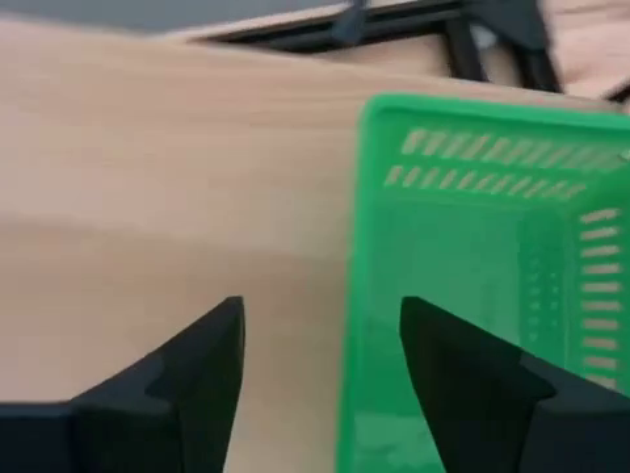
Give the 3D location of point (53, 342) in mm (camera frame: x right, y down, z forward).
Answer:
(-110, 44, 172)

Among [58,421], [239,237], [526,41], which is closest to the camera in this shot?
[58,421]

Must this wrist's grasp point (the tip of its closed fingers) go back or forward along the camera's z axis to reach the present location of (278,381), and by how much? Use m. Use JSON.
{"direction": "forward", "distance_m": 0.066}

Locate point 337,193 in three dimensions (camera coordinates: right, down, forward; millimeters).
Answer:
(10, -19, 189)

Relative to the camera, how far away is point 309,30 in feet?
1.134

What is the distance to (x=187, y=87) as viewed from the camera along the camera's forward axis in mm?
192

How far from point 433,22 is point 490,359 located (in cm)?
34.4

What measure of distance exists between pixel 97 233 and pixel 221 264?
2.19 inches

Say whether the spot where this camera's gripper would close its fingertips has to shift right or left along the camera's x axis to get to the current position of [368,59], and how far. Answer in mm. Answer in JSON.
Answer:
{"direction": "right", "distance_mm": 39}

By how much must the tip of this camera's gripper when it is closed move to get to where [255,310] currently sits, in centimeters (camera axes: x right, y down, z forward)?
(-2.9, 1.2, 7.0)

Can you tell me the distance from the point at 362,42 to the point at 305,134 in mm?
198

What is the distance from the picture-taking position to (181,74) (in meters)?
0.193

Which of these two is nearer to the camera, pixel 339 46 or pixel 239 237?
pixel 239 237

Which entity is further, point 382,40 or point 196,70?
point 382,40

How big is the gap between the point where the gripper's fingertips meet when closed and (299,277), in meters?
0.073

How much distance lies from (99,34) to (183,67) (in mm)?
43

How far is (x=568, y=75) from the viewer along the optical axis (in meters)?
0.349

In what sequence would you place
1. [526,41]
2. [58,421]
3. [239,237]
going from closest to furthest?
[58,421] < [239,237] < [526,41]

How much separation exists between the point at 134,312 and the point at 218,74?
0.112m

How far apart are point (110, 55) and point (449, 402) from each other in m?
0.199

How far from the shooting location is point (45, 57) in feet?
0.622

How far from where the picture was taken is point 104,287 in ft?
0.579

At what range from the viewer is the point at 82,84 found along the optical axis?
0.189 metres

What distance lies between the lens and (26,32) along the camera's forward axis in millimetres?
190

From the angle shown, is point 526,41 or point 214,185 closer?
point 214,185

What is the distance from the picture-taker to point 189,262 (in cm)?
18.0

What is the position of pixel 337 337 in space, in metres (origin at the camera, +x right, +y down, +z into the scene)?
(0.009, 0.042, 0.180)
